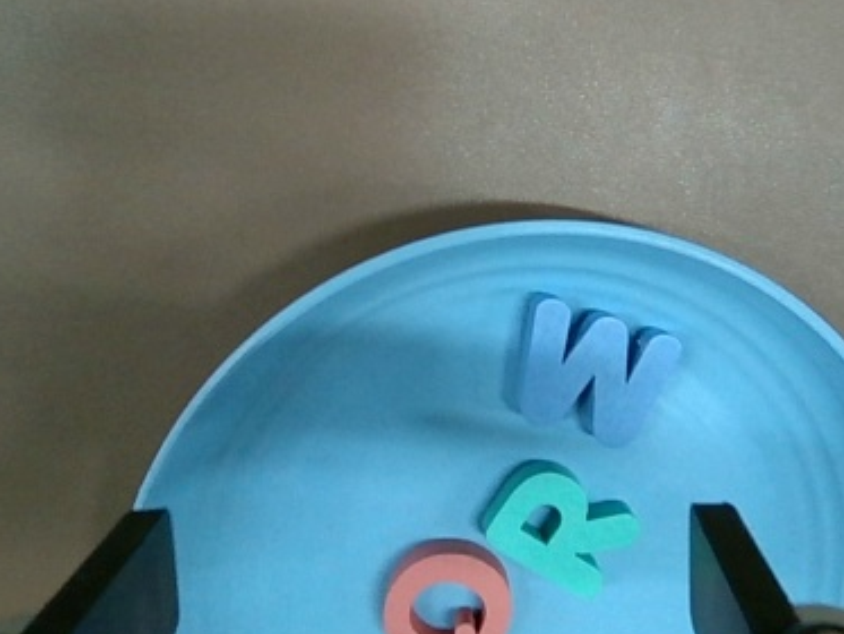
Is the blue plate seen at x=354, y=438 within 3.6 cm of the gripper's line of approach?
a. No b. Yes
b
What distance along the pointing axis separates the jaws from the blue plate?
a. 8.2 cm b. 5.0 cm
b
